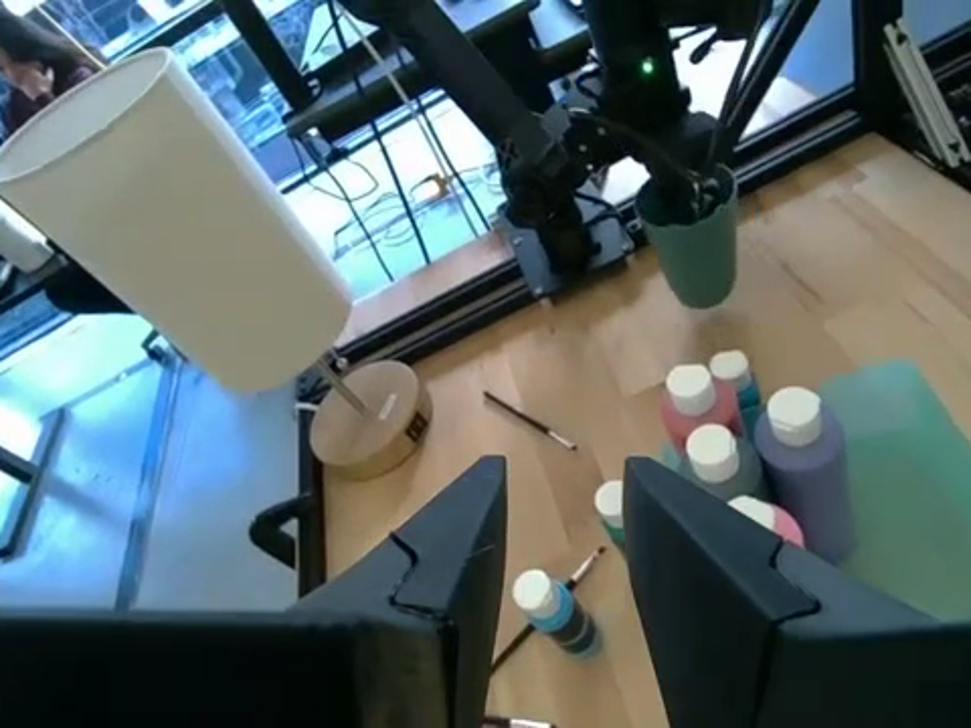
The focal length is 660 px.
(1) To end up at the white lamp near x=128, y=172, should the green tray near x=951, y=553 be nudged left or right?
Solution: left
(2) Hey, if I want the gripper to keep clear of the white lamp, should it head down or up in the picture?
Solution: down
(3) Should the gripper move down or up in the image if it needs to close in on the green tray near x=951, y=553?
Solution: down
